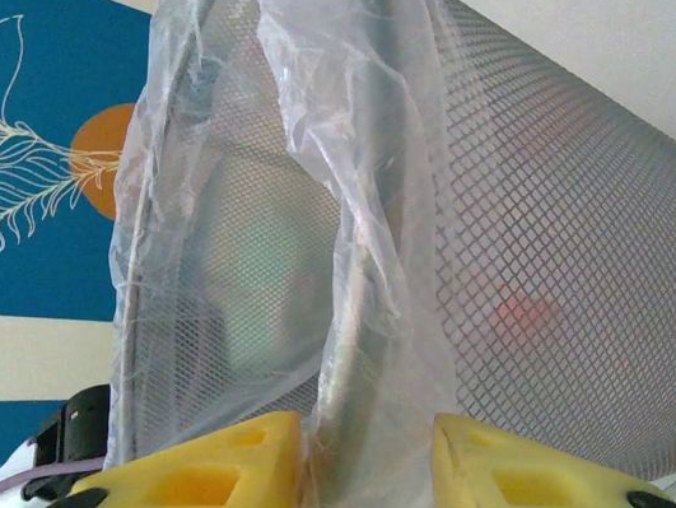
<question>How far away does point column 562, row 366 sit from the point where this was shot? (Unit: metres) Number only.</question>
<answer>0.153</answer>
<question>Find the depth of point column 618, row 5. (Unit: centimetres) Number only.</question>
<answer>35.4</answer>
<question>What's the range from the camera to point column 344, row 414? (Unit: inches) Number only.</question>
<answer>3.7</answer>
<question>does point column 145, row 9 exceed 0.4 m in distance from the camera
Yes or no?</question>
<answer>Yes</answer>
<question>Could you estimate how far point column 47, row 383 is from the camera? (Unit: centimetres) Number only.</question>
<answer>70.0</answer>
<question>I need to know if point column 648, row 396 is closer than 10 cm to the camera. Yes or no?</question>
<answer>No</answer>
